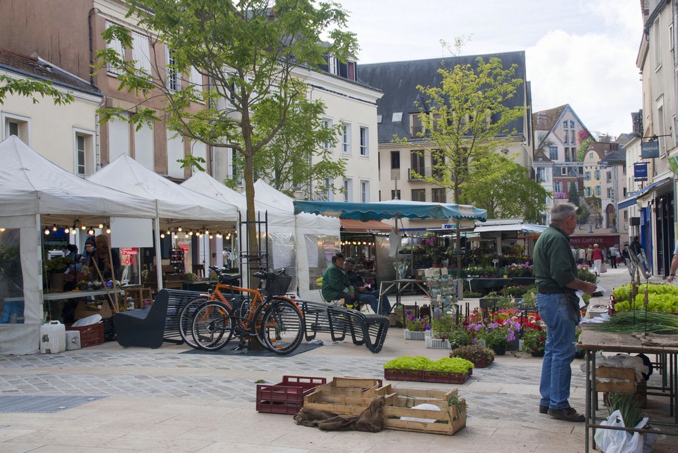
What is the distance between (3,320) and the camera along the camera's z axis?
1185cm

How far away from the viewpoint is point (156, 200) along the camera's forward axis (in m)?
13.7

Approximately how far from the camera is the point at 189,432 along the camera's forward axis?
6.24 metres

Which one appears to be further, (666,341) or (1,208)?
(1,208)

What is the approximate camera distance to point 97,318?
41.5 feet

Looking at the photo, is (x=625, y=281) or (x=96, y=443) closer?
(x=96, y=443)

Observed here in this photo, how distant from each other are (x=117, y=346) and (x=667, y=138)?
22.7 m

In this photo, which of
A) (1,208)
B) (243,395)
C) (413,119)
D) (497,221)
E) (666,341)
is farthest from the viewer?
(413,119)

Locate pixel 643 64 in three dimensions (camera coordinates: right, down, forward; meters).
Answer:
(14.66, -7.79, 35.66)

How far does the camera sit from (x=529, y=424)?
628cm

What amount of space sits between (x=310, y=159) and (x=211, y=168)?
4.10 metres

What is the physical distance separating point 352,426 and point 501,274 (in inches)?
599

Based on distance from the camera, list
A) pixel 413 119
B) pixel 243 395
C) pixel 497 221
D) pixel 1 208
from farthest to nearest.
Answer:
pixel 413 119 > pixel 497 221 > pixel 1 208 > pixel 243 395

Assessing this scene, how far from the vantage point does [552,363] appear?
6297 millimetres

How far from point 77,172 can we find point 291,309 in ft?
49.5

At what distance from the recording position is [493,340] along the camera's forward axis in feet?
34.1

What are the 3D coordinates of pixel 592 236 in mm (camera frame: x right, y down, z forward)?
(26475, 992, 77500)

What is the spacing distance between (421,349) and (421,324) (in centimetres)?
119

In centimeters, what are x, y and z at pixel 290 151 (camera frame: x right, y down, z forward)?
(-185, -285, 2830)

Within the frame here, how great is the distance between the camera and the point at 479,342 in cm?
1034

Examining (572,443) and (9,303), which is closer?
(572,443)

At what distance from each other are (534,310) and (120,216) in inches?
296

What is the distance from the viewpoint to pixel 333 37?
12680mm
